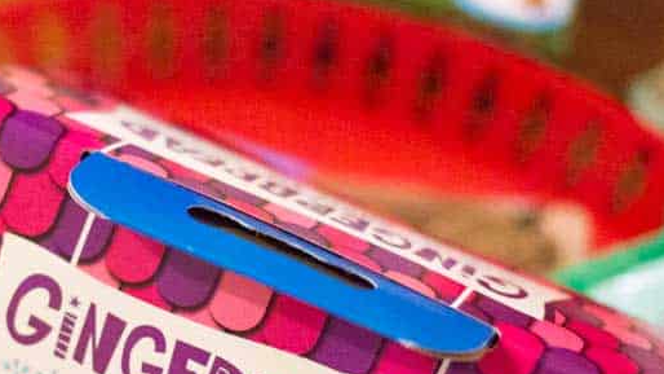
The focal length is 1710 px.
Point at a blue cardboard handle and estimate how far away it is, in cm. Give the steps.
Pixel: (275, 256)
Opposite edges: (74, 172), (486, 350)
Size in the image = sqrt((486 - 74)**2 + (350 - 172)**2) = 449 px
Actual size ~ 10.9 cm
Depth = focal length * actual size / size in the image = 1710 * 10.9 / 449 = 41.5 cm
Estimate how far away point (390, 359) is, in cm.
41.4
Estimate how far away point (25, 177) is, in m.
0.432
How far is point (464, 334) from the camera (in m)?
0.406
